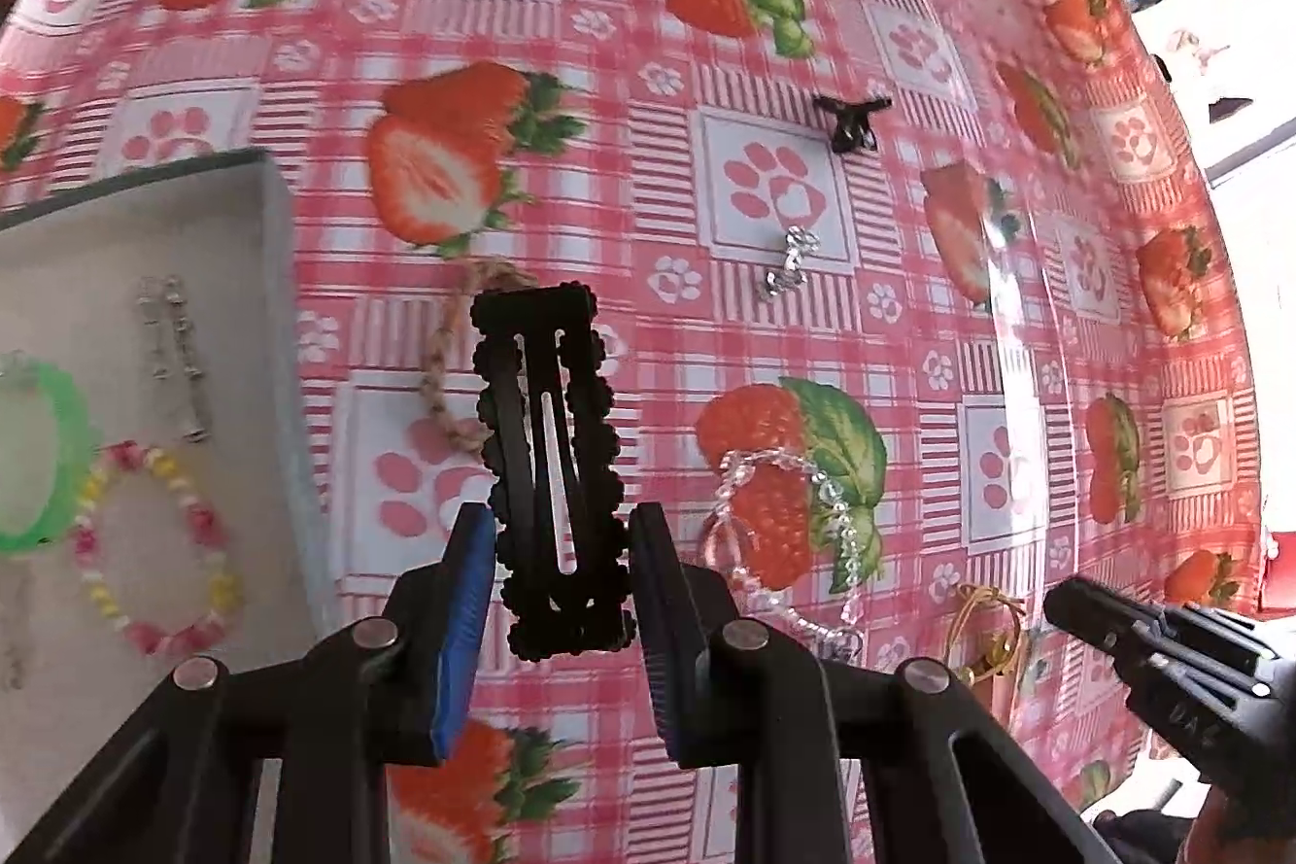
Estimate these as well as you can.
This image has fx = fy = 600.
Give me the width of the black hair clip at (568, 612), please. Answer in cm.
Just about 2.4cm.
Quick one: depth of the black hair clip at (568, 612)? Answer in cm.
It's roughly 11.8cm from the lens.
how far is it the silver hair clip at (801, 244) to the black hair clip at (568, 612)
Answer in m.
The distance is about 0.179m.
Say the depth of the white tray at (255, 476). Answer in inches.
Roughly 6.8in.
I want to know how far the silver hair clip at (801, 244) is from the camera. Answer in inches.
9.0in from the camera.
